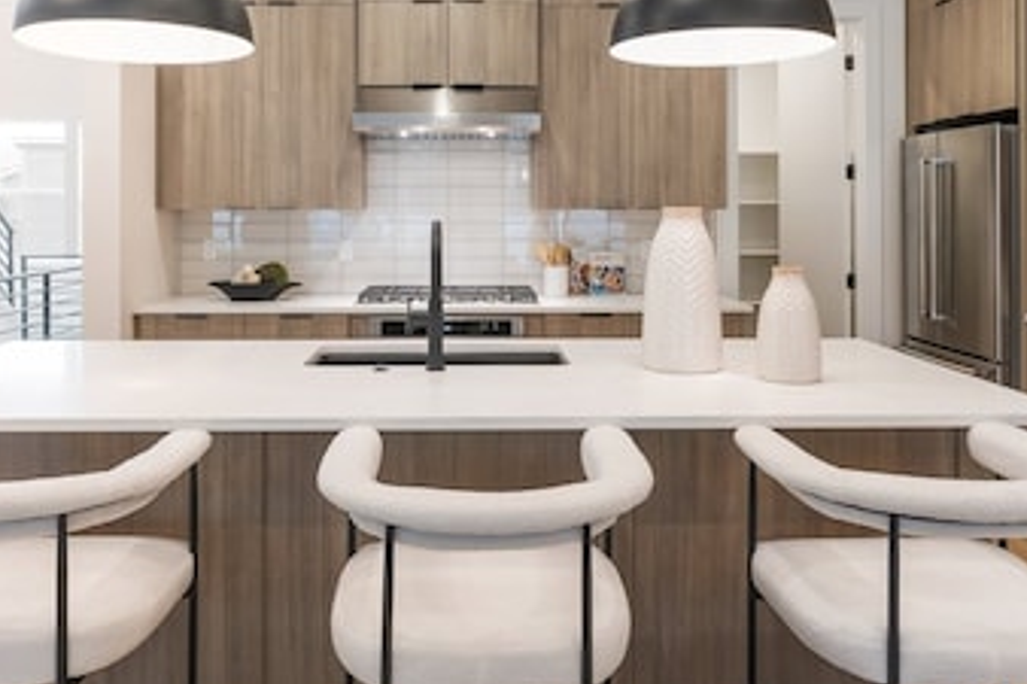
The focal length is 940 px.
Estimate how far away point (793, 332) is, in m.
2.219
